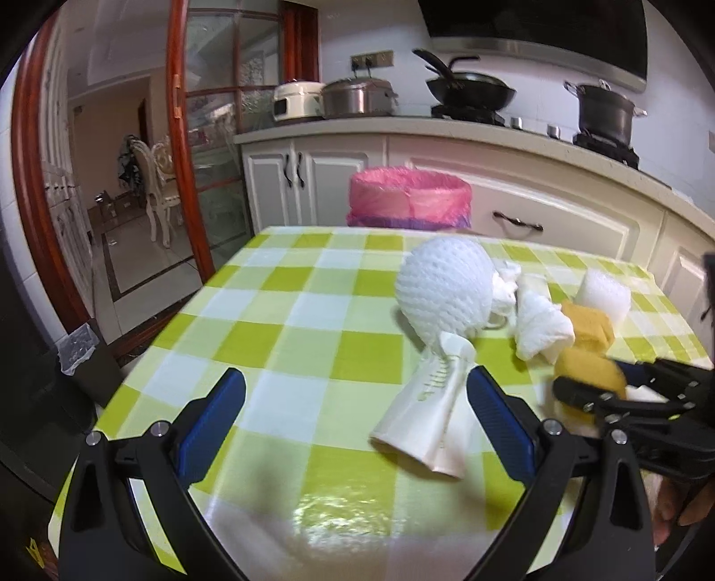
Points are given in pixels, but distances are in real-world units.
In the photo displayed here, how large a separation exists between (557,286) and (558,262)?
0.303ft

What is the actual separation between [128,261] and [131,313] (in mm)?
1042

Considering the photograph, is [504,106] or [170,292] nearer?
[504,106]

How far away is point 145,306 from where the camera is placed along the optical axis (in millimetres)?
1309

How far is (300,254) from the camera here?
386 mm

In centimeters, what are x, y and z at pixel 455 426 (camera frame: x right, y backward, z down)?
(6.1, -14.8, 8.1)

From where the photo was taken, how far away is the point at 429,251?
0.21m

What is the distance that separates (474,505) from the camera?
117mm

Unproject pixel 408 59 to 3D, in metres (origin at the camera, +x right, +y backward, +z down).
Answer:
(0.238, -0.912, -1.085)

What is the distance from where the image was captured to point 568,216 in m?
0.46

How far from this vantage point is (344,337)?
9.67 inches

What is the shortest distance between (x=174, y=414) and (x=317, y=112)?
4.131 feet

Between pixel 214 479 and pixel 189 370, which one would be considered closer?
pixel 214 479

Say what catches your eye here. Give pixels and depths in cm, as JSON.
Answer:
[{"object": "green-and-white checked plastic tablecloth", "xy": [286, 322], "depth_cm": 26.4}, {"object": "pink-lined trash bin", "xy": [409, 199], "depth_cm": 43.1}, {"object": "white printed paper packet", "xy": [429, 416], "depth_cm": 13.4}]

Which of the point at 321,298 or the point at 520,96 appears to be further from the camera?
the point at 520,96

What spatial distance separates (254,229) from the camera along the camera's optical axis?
1272 millimetres

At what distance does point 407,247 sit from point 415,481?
319 mm

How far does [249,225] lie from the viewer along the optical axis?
4.754 feet
